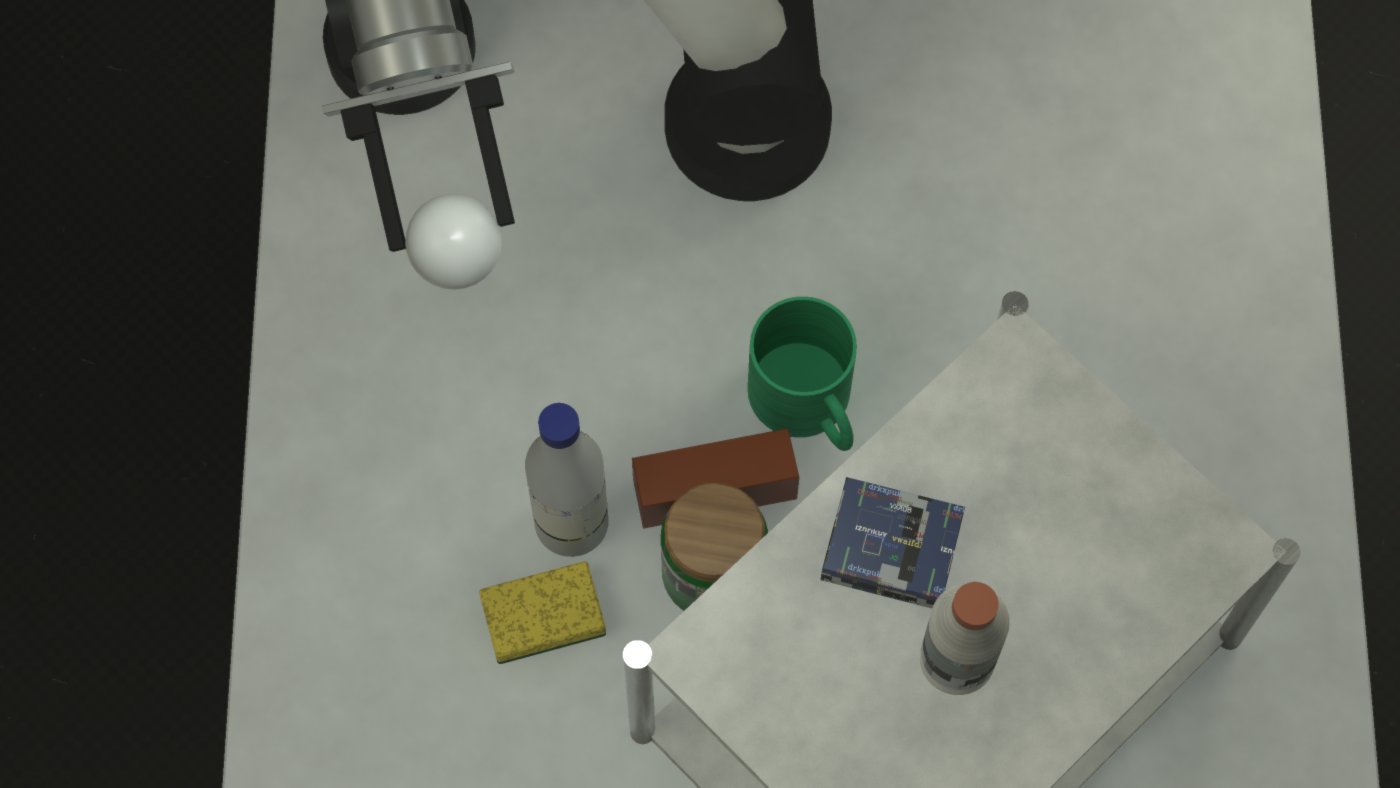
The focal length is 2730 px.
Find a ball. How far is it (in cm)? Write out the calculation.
Position in the image: (453, 241)
Edges: (420, 207), (487, 275)
Size in pixels = sqrt((487 - 420)**2 + (275 - 207)**2) = 95 px
Physical size ~ 6.6 cm
Depth = focal length * physical size / size in pixels = 2730 * 6.6 / 95 = 189.7 cm
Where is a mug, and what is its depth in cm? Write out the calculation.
Position in the image: (803, 369)
Edges: (799, 437), (804, 296)
Size in pixels = sqrt((804 - 799)**2 + (437 - 296)**2) = 141 px
Physical size ~ 11.8 cm
Depth = focal length * physical size / size in pixels = 2730 * 11.8 / 141 = 228.5 cm
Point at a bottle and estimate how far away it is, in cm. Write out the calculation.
Position in the image: (566, 484)
Edges: (527, 483), (604, 476)
Size in pixels = sqrt((604 - 527)**2 + (483 - 476)**2) = 77 px
Physical size ~ 5.8 cm
Depth = focal length * physical size / size in pixels = 2730 * 5.8 / 77 = 205.6 cm
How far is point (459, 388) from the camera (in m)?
2.255
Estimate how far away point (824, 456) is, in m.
2.234
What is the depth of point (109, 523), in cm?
296.4
